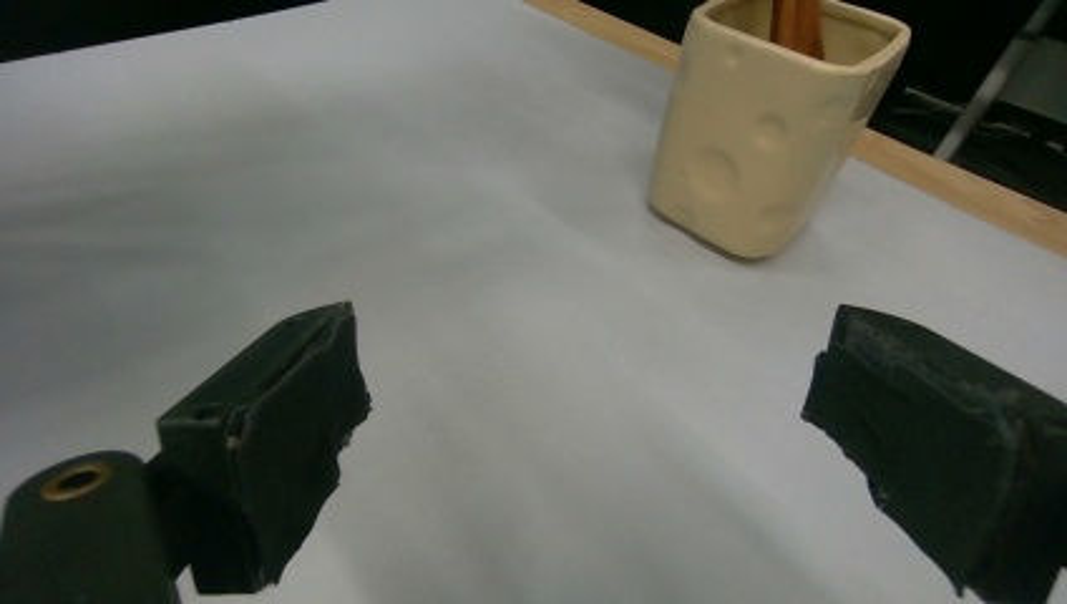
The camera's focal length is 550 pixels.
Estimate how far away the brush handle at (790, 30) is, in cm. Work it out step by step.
True size ≈ 2.3 cm
Endpoints: (771, 30), (819, 30)
Size in the image = 819 − 771 = 48 px
Depth = focal length × true size ÷ size in the image = 550 × 2.3 ÷ 48 = 26.4 cm
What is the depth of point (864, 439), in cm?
7.9
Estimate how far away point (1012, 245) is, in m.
0.325
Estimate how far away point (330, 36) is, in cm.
46.1
